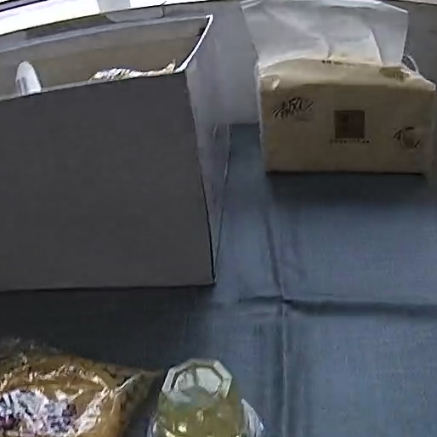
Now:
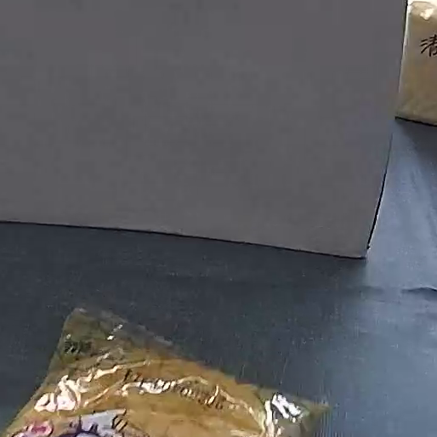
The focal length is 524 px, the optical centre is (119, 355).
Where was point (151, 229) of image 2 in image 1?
[64, 286]
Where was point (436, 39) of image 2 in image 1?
[285, 104]
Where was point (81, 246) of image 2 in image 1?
[17, 304]
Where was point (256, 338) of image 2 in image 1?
[126, 345]
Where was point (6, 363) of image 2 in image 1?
out of view
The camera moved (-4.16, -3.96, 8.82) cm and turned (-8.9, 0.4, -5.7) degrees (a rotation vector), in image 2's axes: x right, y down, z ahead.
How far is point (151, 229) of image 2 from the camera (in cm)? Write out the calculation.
Same point in image 1: (64, 286)
Lens distortion: small
With the camera's turn undone = (64, 286) rotated by (8.9, -0.4, 5.7) degrees = (70, 195)
Shift in x = 70 - 151 = -81 px
Pixels from centre = 70 - 119 = -49 px
Depth = (focal length * move right - pixels from centre * move ahead) / shift = (524 * (-4.16) - (-49) * 8.82) / (-81) = (-2179.84 - (-432.18)) / (-81) = -1747.66 / (-81) = 21.6 cm
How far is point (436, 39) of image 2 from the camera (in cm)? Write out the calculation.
Same point in image 1: (285, 104)
Lens distortion: too large to triangulate
Depth ~ 21.2 cm
